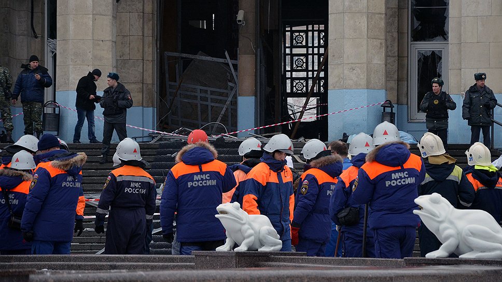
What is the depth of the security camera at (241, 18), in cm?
4621.9
